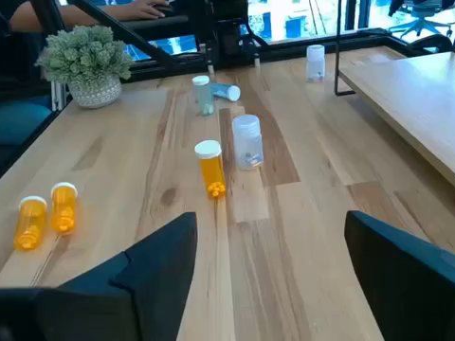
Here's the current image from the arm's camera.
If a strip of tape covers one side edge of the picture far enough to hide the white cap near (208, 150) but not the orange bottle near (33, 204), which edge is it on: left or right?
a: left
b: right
b
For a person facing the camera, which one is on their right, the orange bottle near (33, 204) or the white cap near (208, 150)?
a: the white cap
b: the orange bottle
b
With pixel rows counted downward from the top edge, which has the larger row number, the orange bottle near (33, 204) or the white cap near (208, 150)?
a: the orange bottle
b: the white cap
a
